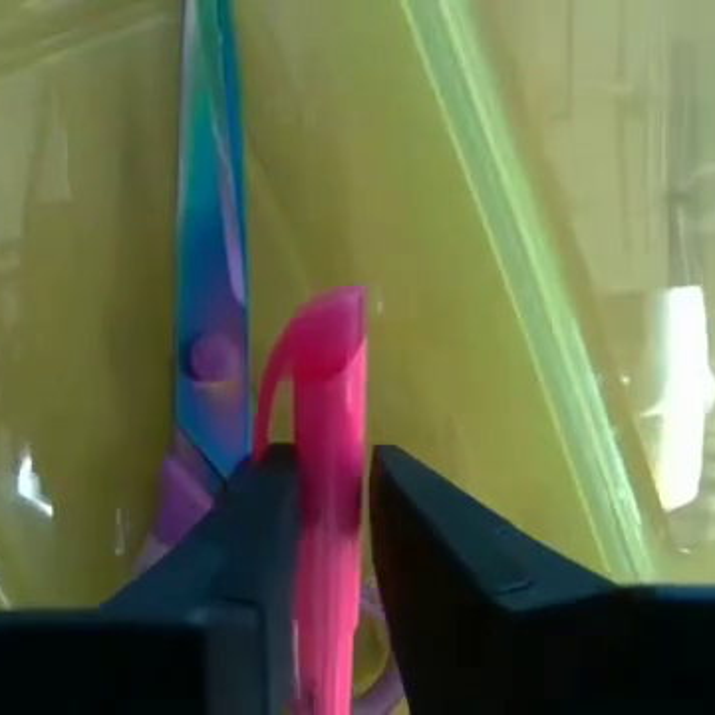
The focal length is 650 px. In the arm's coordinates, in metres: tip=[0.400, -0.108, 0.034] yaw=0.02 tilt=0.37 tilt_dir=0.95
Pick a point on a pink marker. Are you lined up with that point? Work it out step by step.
Pink marker: at (318, 400)
Where the gripper would land: (332, 469)
Gap right in the image ~ -0.004 m
Gap up in the image ~ 0.013 m
Image right, in the arm's axes = (cos(yaw), sin(yaw)) = (cos(0.02), sin(0.02)) = (1.000, 0.020)
Image up, in the arm's axes = (-sin(yaw), cos(yaw)) = (-0.020, 1.000)
Move = gap right * image right + gap up * image up = -0.004 * (1.000, 0.020) + 0.013 * (-0.020, 1.000) = (-0.004, 0.013) m
Target = tip + move = (0.400, -0.108) + (-0.004, 0.013) = (0.396, -0.095) m
Distance to move = sqrt((-0.004)**2 + 0.013**2) = 0.014 m
Lined up (within 0.02 m)? 0.014 < 0.02, so yes
